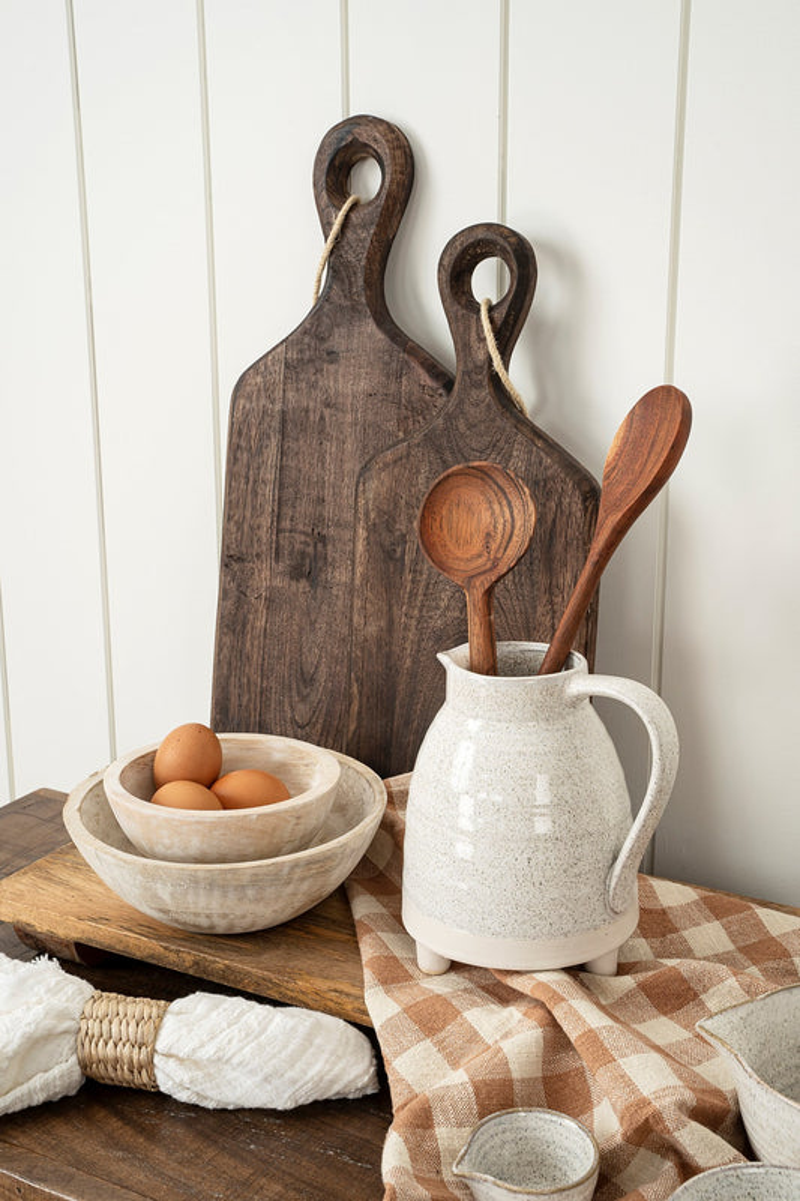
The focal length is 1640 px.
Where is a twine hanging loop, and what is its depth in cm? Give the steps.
Pixel: (497, 358)
Endpoints: (481, 302), (526, 415)
Size in pixels = √((526 - 481)² + (415 - 302)²) = 122 px
Actual size ≈ 8.5 cm
Depth = focal length × actual size / size in pixels = 1640 × 8.5 / 122 = 114.3 cm
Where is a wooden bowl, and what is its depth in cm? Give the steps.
Pixel: (230, 881)
Endpoints: (95, 869), (368, 845)
Size in pixels = √((368 - 95)² + (869 - 845)²) = 274 px
Actual size ≈ 17.6 cm
Depth = focal length × actual size / size in pixels = 1640 × 17.6 / 274 = 105.3 cm
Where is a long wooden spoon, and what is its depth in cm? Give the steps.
Pixel: (626, 496)
Endpoints: (545, 673), (674, 388)
Size in pixels = √((674 - 545)² + (673 - 388)²) = 313 px
Actual size ≈ 19.2 cm
Depth = focal length × actual size / size in pixels = 1640 × 19.2 / 313 = 100.6 cm
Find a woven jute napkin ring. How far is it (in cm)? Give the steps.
Pixel: (120, 1039)
Endpoints: (117, 993), (123, 1084)
Size in pixels = √((123 - 117)² + (1084 - 993)²) = 91 px
Actual size ≈ 5.5 cm
Depth = focal length × actual size / size in pixels = 1640 × 5.5 / 91 = 99.1 cm
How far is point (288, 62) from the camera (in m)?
1.235
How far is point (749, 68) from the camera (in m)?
1.075
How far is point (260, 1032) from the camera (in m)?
0.969
